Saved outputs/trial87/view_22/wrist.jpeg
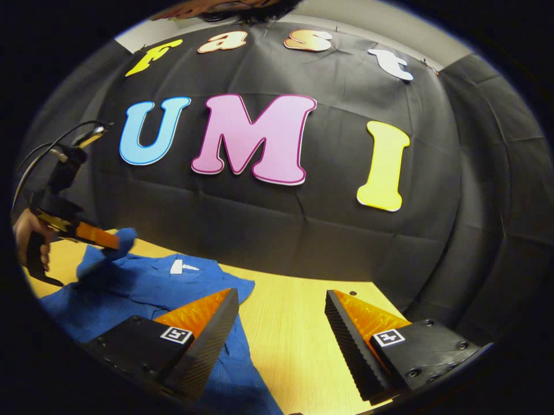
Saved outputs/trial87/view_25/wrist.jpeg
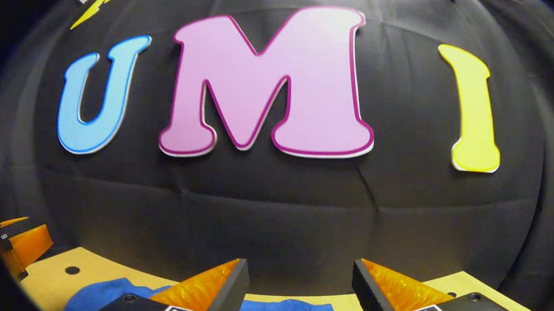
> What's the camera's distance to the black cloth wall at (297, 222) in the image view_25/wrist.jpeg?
about 30.5 centimeters
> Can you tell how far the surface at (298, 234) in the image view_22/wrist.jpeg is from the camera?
about 51.4 centimeters
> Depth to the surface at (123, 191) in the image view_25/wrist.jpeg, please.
about 33.1 centimeters
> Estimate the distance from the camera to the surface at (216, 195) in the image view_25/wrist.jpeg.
about 31.3 centimeters
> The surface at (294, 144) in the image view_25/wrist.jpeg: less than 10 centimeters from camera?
no
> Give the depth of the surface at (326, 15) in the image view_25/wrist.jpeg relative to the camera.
about 28.6 centimeters
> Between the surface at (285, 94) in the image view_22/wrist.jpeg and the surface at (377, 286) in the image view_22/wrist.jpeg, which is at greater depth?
the surface at (377, 286) in the image view_22/wrist.jpeg
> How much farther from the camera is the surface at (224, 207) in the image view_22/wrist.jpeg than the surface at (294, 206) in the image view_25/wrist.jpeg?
21.3 centimeters
